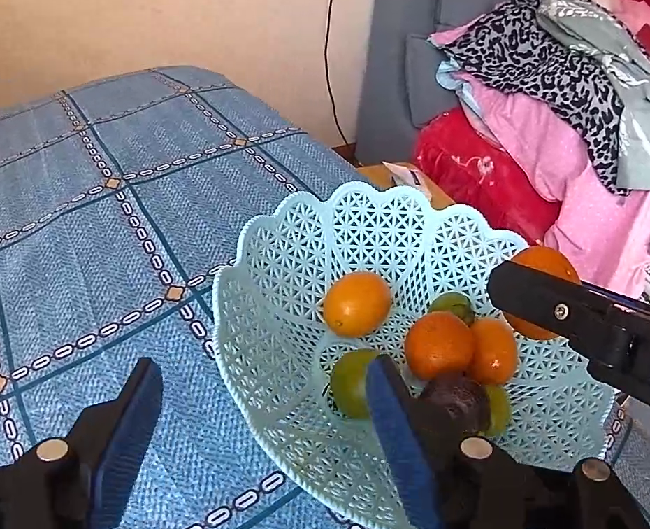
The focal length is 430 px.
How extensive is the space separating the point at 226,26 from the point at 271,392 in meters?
1.22

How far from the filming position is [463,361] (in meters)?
0.22

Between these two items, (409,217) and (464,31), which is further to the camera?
(464,31)

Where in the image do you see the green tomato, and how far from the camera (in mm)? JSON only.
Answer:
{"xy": [349, 384], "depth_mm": 208}

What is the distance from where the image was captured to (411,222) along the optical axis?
0.939ft

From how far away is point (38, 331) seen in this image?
223mm

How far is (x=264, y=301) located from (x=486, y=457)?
0.539 feet

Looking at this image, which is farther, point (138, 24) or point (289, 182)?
point (138, 24)

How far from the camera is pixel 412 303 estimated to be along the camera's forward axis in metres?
0.28

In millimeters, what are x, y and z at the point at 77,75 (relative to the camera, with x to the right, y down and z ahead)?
(-644, -507, 930)

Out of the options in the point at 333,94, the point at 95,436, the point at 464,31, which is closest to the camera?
the point at 95,436

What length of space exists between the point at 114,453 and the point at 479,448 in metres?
0.07

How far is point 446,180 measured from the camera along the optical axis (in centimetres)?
137.0

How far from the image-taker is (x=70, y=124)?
38.8cm

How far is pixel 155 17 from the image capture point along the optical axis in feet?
3.16

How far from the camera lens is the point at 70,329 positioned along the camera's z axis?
8.95 inches

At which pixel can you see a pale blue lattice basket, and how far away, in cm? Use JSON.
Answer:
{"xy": [296, 248], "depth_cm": 25.1}

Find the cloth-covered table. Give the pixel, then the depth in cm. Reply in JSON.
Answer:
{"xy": [24, 227], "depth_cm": 27.9}

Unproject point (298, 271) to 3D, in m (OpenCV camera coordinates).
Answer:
(-0.016, 0.004, 0.253)

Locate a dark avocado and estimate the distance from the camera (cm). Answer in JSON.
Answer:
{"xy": [457, 401], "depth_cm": 19.3}

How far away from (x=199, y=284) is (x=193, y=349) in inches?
1.85
